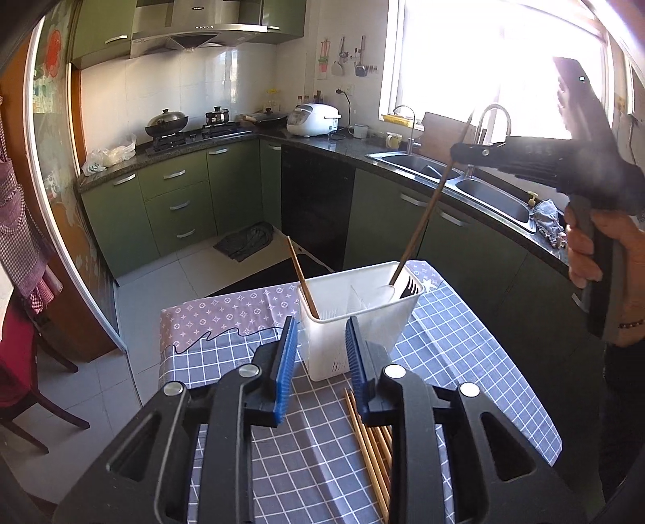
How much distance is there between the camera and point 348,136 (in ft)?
4.90

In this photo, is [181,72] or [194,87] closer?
[181,72]

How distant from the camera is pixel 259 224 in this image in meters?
1.99

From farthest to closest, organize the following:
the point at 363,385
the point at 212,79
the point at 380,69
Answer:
the point at 212,79 → the point at 380,69 → the point at 363,385

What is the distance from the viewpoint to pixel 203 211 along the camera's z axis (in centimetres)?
158.0

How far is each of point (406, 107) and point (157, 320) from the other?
197.0cm

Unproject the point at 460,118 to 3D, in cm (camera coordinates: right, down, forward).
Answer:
(81.3, -84.3, 108.6)

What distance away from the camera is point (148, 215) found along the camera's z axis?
1287mm

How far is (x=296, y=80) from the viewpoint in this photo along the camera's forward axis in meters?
1.65

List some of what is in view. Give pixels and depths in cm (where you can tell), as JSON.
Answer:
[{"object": "checked tablecloth", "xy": [226, 363], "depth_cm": 34.8}, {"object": "black fork", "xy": [409, 284], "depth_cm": 29.4}, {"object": "dark mat", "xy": [246, 242], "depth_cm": 182.7}, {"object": "double sink", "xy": [476, 190], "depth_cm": 100.8}, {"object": "spoon", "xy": [427, 210]}, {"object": "white divided utensil holder", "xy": [388, 324], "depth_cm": 28.7}]

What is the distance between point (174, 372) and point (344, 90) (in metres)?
1.88

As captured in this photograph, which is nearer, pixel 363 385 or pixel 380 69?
pixel 363 385

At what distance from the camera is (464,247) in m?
0.80

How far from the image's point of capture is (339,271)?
58.79 inches

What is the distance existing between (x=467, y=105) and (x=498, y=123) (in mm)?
216

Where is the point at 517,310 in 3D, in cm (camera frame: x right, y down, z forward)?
(72.3, 17.0, 68.9)

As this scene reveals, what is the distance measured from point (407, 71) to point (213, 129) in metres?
1.40

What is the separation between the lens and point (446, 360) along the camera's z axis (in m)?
0.37
